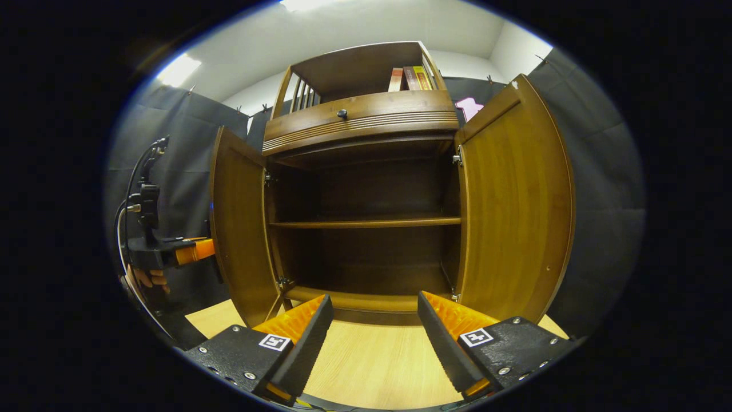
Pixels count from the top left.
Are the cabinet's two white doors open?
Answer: The doors are brown, and they're open
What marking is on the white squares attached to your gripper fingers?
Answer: A black-and-white square marker pattern
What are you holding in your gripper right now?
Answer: Nothing, it's empty
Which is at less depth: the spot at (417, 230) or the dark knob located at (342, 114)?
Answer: the dark knob located at (342, 114)
